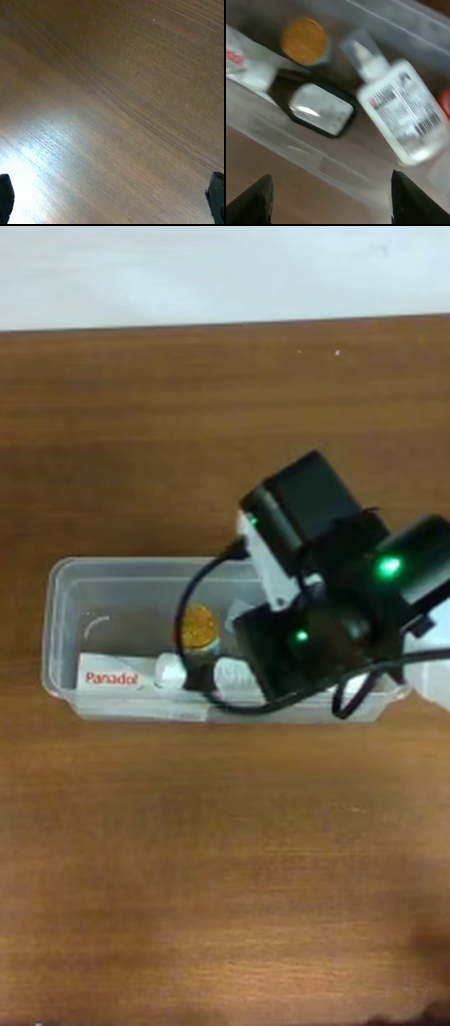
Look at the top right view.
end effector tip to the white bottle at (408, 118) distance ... 0.131 metres
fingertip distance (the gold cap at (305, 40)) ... 0.131 metres
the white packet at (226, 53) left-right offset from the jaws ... Left: 0.103 metres
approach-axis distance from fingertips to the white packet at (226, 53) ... 0.145 metres
